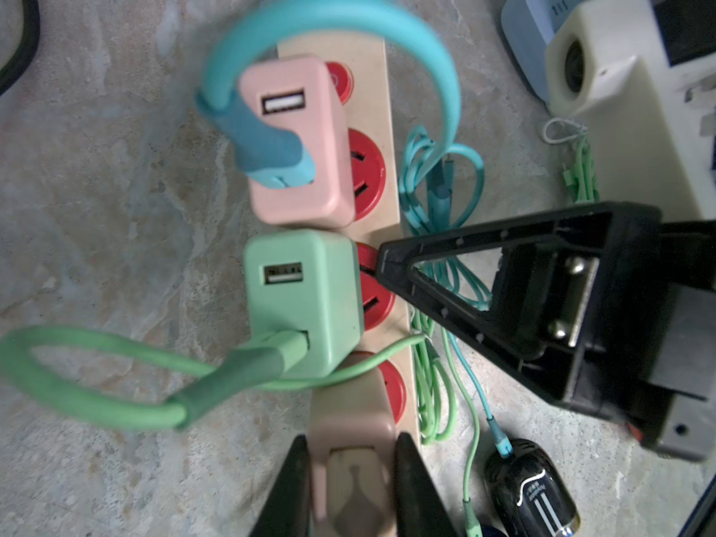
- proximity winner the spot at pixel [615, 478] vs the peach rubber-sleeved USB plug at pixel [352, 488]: The peach rubber-sleeved USB plug at pixel [352, 488].
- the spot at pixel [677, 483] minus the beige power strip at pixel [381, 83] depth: 0.151 metres.
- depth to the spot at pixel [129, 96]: 0.195 metres.
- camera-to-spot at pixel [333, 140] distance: 0.088 metres.
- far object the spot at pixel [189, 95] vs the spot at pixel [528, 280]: The spot at pixel [189, 95].
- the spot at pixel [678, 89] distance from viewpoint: 0.107 metres.
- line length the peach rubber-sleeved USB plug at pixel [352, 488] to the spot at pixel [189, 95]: 0.235 metres.
